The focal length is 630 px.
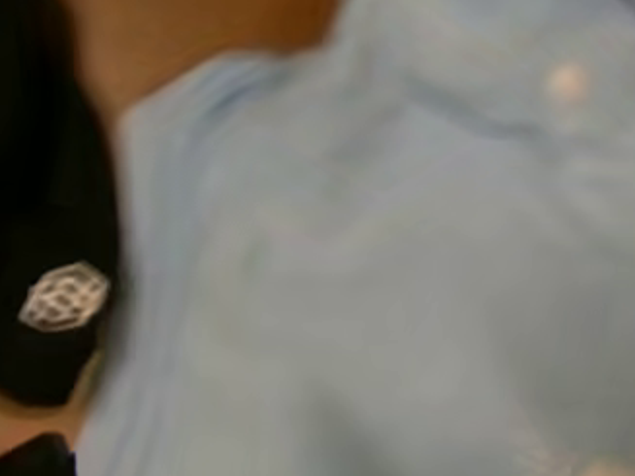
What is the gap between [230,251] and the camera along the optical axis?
0.211 m

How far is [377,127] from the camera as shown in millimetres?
216

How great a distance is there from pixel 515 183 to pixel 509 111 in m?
0.026

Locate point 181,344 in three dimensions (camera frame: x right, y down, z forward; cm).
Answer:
(-4.3, 3.4, 20.8)

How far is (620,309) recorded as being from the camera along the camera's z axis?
0.691 feet

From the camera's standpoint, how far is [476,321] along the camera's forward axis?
0.210 meters

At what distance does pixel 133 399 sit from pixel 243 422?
3.5 cm

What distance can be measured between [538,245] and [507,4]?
3.43 inches

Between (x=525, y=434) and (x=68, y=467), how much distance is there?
0.509 feet

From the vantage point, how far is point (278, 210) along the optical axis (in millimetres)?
212

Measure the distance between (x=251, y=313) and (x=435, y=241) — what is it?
0.066 m

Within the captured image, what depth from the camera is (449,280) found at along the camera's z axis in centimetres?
21.1

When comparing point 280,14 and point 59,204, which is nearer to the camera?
point 59,204

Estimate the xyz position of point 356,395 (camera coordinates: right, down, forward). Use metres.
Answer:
(0.013, 0.052, 0.207)

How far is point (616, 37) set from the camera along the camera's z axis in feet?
0.721

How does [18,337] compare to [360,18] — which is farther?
[360,18]

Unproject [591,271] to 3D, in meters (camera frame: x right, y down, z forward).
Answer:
(0.096, 0.012, 0.212)

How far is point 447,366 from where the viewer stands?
0.208m

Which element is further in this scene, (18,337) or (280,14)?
(280,14)

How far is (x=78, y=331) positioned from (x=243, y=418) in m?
0.057

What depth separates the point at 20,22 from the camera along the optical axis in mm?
194
